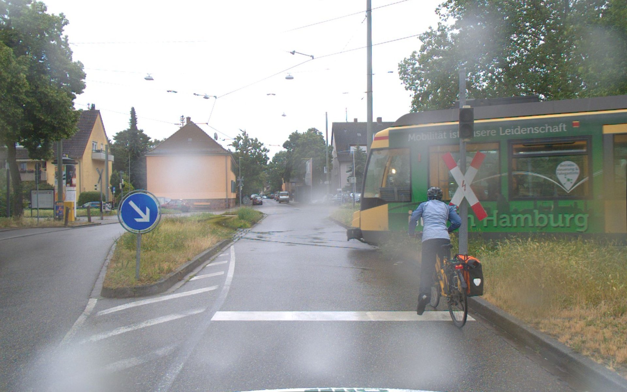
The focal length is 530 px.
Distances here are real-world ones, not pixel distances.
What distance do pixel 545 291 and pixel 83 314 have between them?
6.72 meters

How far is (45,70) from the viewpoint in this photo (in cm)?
2855

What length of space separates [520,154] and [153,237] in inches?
367

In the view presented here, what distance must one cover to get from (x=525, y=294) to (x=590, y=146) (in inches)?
215

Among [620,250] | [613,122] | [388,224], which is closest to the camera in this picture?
[620,250]

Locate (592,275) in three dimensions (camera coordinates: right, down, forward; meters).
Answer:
(3.53, 1.01, 6.80)

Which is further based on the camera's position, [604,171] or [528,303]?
[604,171]

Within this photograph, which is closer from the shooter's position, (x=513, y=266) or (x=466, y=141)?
(x=513, y=266)

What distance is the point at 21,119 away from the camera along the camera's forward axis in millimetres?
26498

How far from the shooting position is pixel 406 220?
41.1 ft

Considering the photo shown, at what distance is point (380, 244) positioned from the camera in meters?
12.1

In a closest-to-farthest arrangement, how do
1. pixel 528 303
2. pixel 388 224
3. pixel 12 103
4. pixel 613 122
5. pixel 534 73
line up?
pixel 528 303 < pixel 613 122 < pixel 388 224 < pixel 12 103 < pixel 534 73

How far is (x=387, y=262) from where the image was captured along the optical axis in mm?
11760

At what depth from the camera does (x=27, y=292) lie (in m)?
8.19

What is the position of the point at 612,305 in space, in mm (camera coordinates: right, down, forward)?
(3463, 1263, 6223)

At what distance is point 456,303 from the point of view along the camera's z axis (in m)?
6.58

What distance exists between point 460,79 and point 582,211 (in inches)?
909

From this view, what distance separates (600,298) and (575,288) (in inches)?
12.1

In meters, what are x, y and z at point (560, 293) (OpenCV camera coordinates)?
(3.04, 1.21, 6.64)

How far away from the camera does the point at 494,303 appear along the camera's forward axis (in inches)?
233

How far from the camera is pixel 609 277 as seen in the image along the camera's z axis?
642 centimetres

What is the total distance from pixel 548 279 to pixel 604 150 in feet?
16.8

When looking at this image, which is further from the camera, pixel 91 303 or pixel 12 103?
pixel 12 103
